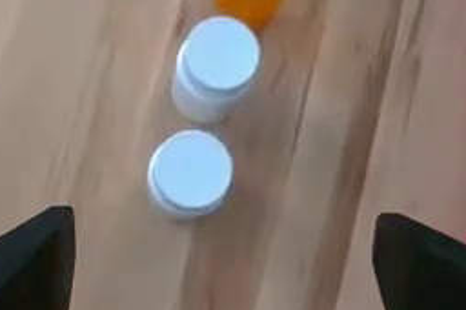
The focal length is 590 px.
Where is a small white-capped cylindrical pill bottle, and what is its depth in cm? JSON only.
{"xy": [190, 165], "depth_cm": 26.8}
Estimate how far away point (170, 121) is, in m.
0.343
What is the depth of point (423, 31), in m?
0.362
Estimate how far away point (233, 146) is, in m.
0.343
